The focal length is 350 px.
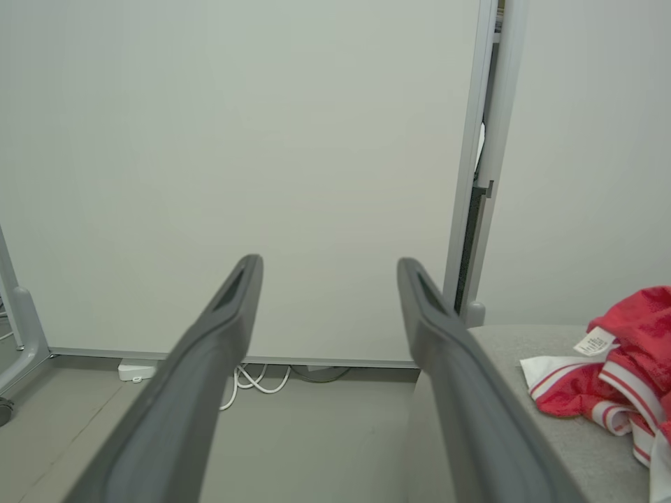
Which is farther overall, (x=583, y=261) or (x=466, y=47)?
(x=583, y=261)

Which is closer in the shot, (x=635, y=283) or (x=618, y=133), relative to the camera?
(x=618, y=133)

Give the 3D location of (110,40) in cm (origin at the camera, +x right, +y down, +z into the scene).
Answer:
(-39.3, -36.9, 57.6)

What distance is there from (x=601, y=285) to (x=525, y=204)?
0.254 meters

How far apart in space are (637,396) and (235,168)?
2.096 feet

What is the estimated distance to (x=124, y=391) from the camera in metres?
0.796

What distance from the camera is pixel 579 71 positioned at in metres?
0.562

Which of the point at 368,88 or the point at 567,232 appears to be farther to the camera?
the point at 567,232

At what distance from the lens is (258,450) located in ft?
2.184

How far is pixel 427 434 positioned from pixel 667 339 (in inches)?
10.26

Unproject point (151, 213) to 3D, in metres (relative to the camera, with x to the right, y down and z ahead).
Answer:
(-0.375, -0.077, 0.688)

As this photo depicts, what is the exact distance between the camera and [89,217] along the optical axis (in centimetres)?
69.6

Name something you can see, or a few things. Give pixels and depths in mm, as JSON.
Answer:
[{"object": "grey seat", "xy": [517, 349], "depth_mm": 408}]

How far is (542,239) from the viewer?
677mm

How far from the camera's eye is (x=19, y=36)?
0.576 m

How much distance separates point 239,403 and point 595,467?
691 mm

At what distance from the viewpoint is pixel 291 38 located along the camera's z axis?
0.568 m

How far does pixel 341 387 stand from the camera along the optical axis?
82.6cm
